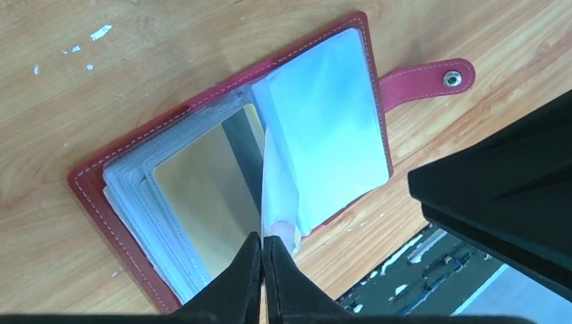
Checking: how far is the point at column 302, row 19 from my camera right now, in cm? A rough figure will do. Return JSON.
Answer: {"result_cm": 20}
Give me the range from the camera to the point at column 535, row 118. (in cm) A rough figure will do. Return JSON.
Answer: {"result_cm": 15}
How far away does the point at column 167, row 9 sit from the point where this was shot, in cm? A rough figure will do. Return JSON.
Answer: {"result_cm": 17}
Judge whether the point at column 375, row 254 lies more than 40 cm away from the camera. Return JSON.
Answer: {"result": false}
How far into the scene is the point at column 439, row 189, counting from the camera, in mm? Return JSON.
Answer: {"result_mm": 166}
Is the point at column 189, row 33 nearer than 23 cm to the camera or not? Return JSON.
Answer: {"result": true}
